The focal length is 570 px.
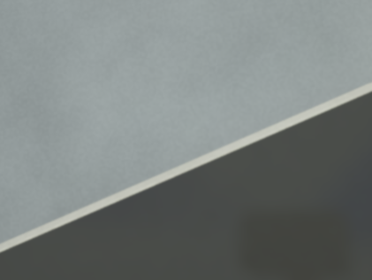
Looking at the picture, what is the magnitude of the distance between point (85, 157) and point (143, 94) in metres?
0.021

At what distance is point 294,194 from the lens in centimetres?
11.8

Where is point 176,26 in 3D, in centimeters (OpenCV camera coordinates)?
(-0.2, -2.8, 13.8)

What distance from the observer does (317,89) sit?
129mm

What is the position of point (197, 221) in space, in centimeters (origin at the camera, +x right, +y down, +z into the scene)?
(0.2, 1.7, 12.1)

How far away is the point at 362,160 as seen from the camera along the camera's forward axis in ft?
0.384

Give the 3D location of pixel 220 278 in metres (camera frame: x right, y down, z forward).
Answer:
(0.007, 0.029, 0.118)

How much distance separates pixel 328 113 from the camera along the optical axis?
4.71 inches

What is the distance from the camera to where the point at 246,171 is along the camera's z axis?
0.121 metres

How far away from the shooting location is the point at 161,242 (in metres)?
0.121

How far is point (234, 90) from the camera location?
5.22 inches

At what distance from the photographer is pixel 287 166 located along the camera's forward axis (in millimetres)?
119

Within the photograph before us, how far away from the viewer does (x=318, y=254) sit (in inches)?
4.54
